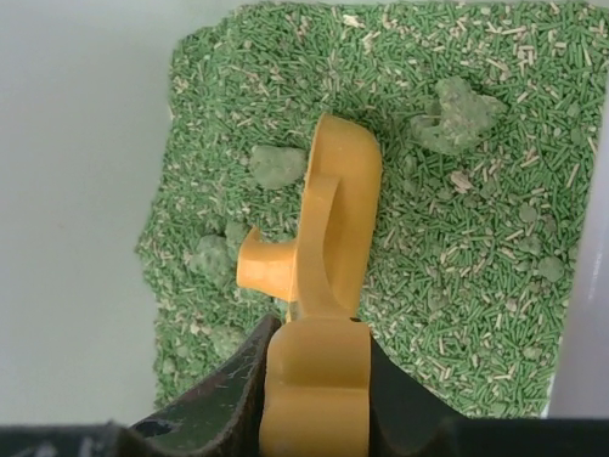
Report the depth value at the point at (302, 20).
approx. 11.0 in
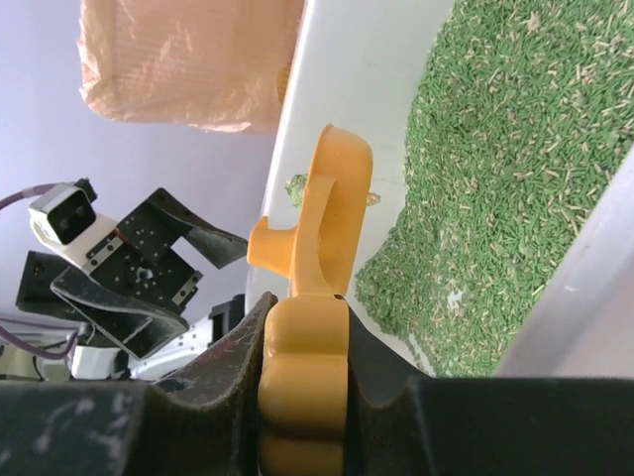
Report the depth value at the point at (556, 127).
approx. 10.2 in
